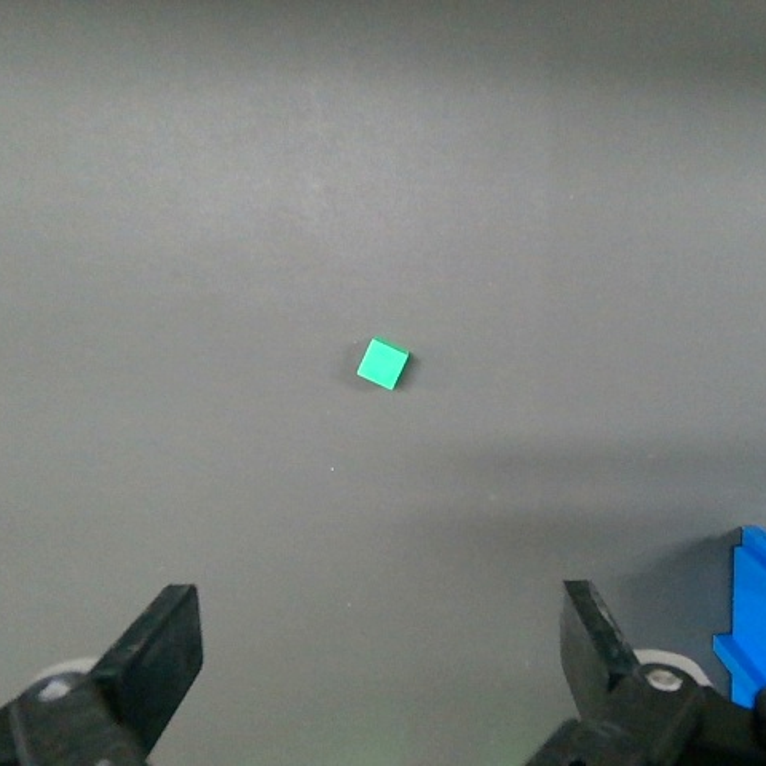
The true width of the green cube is 3.5 centimeters.
